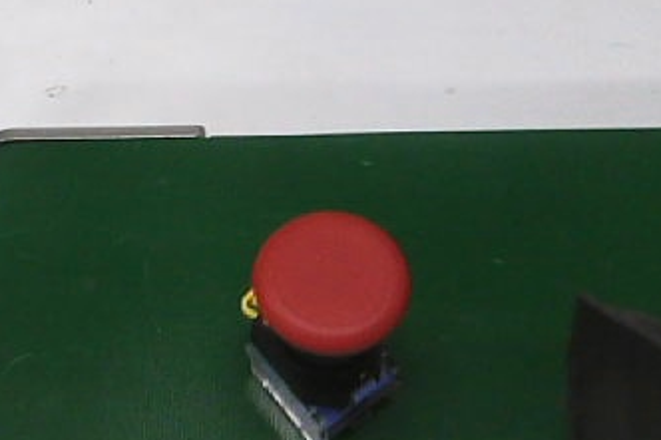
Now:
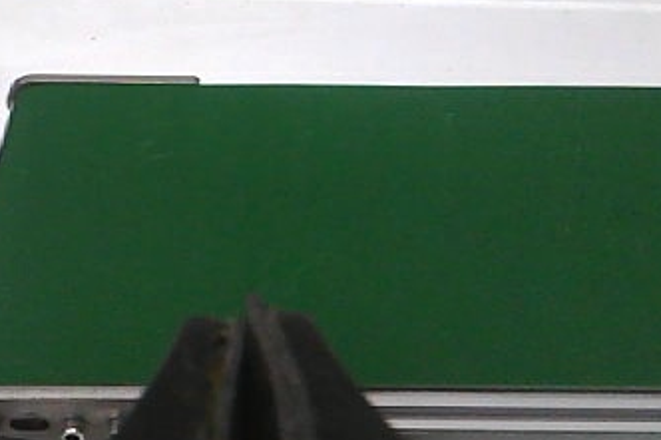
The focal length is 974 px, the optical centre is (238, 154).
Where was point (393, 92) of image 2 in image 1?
[432, 139]
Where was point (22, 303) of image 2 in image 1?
out of view
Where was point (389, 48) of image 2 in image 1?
[431, 2]
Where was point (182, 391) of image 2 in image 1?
on the gripper
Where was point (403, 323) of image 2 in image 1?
out of view
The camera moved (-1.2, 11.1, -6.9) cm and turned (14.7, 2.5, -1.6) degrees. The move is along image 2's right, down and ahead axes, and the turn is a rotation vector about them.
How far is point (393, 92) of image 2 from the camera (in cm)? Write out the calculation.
Same point in image 1: (432, 139)
Lens distortion: small
Without the rotation = (432, 139) rotated by (-14.7, -2.5, 1.6) degrees = (390, 398)
Disparity in y = 398 - 92 = 306 px
Pixels from centre = 398 - 154 = 244 px
Depth = (focal length × move down - pixels from centre × move ahead) / disparity = (974 × 11.1 - 244 × (-6.9)) / 306 = (10811.4 - (-1683.6)) / 306 = 12495 / 306 = 40.8 cm
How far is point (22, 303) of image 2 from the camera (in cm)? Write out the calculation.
Same point in image 1: out of view, so can't triangulate
Estimated depth ≈ 32.3 cm
